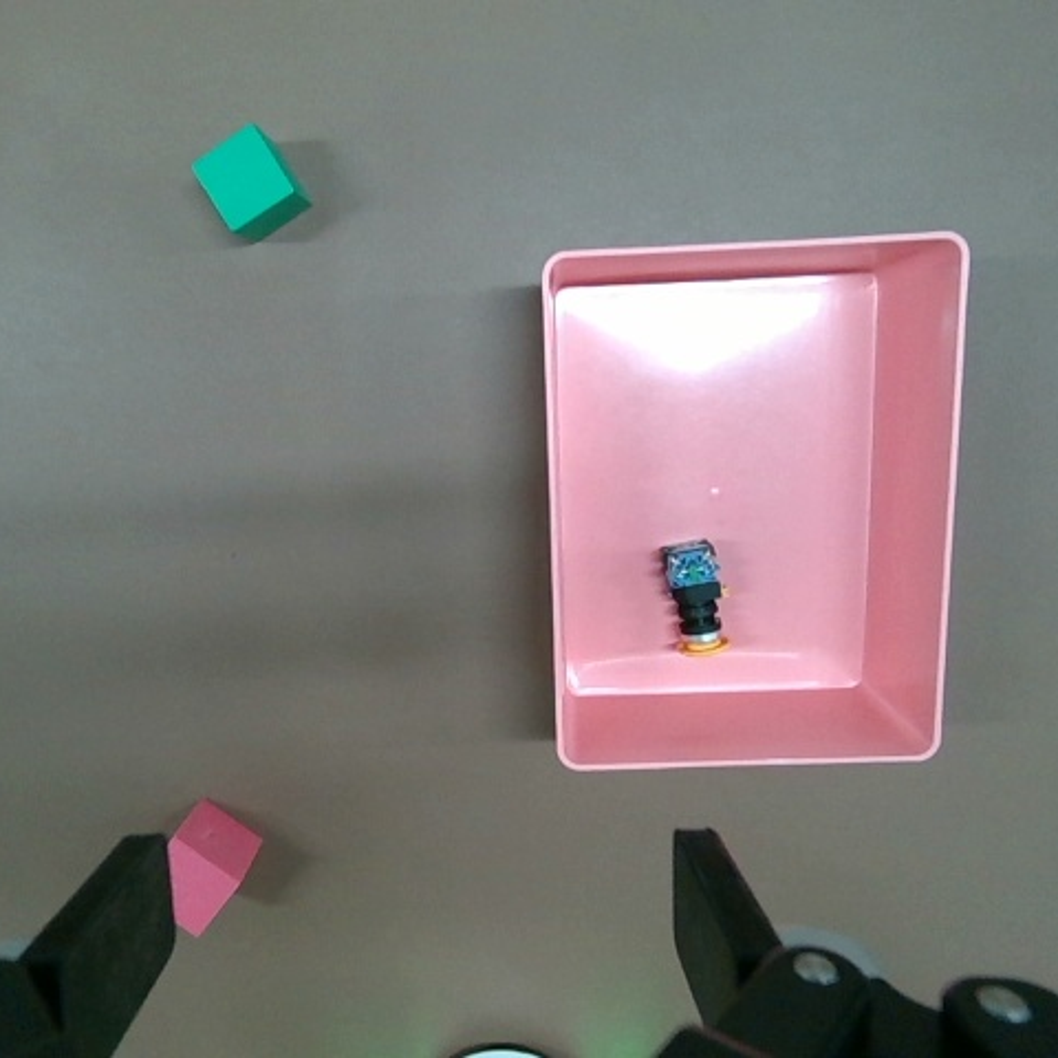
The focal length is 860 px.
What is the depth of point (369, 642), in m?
0.643
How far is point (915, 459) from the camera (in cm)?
53.8
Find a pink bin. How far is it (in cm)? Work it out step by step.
Pixel: (754, 395)
Edges: (754, 246), (770, 761)
Span in the image = sqrt((770 - 754)^2 + (761 - 246)^2) = 515 px
Actual span ≈ 32.6 cm
Distance from the camera = focal length * actual span / span in the image = 860 * 32.6 / 515 = 54.4 cm
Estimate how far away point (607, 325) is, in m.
0.585
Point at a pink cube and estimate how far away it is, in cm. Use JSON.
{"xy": [212, 847], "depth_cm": 63.9}
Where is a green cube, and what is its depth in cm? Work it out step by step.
Pixel: (245, 177)
Edges: (223, 144), (279, 228)
Span in the image = sqrt((279 - 223)^2 + (228 - 144)^2) = 101 px
Actual span ≈ 6.1 cm
Distance from the camera = focal length * actual span / span in the image = 860 * 6.1 / 101 = 51.9 cm
